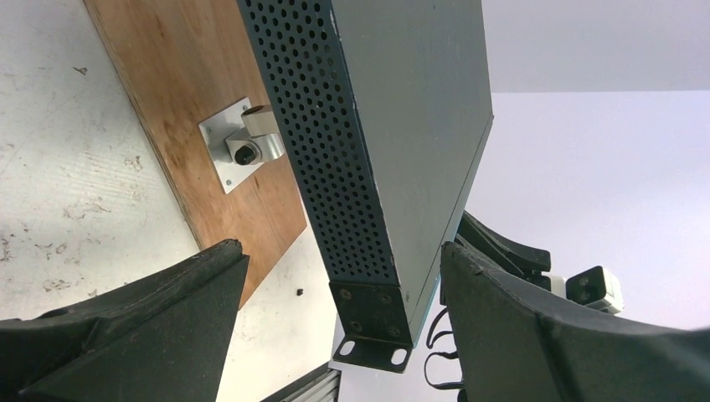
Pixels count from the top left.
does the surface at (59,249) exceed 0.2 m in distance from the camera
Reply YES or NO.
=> YES
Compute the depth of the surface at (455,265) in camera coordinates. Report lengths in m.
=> 0.129
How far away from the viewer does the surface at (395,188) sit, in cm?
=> 18.4
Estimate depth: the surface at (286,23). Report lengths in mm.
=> 143
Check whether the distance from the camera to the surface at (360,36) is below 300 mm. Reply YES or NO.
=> YES
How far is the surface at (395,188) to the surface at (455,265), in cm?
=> 6.4
